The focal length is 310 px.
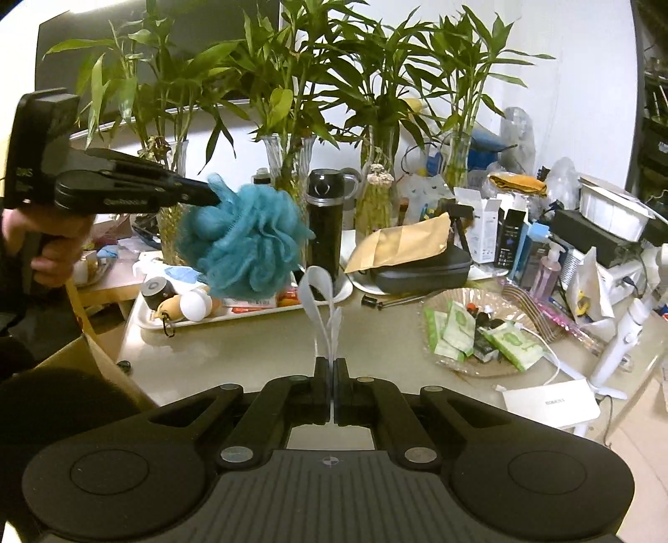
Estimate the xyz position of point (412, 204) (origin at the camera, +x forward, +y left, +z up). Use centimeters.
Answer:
(79.7, -22.0, 22.9)

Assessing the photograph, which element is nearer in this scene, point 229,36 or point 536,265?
point 536,265

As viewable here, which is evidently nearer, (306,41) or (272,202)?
(272,202)

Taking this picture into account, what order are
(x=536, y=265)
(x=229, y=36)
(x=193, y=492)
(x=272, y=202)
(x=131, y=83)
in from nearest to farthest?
(x=193, y=492), (x=272, y=202), (x=131, y=83), (x=536, y=265), (x=229, y=36)

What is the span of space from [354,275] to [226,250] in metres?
0.430

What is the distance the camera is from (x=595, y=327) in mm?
442

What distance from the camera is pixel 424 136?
70.2 centimetres

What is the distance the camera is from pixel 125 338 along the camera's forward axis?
1.566ft

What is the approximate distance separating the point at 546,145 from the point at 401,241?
3.732ft

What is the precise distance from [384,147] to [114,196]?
61.8 cm

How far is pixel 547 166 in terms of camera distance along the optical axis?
3.610 feet

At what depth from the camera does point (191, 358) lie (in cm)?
45.7

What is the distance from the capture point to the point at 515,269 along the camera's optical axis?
0.671 meters

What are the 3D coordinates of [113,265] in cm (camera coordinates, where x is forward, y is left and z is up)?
(85.2, 71.3, 8.3)

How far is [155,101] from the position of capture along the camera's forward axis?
43.2 cm

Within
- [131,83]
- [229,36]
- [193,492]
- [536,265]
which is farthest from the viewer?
[229,36]

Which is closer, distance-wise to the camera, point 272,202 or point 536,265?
point 272,202

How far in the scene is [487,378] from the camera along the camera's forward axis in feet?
1.423

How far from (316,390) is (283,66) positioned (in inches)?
22.78

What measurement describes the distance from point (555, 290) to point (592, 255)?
18.7 cm

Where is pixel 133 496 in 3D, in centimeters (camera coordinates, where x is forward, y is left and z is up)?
(3.8, 3.5, -3.7)

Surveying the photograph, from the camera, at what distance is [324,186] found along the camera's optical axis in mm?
485

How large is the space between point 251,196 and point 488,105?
2.699 feet
